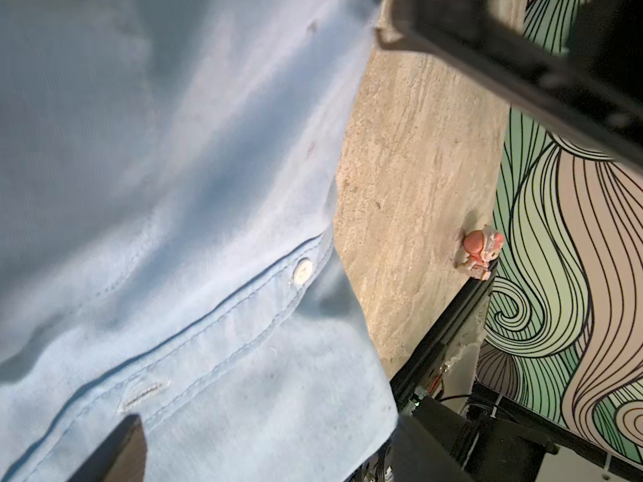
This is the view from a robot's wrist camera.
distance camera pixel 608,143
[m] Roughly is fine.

0.09

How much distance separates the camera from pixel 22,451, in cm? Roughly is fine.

11

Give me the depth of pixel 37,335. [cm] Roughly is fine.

10

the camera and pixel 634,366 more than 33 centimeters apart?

Yes

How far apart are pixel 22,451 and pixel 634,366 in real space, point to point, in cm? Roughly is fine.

76

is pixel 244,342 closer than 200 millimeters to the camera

Yes

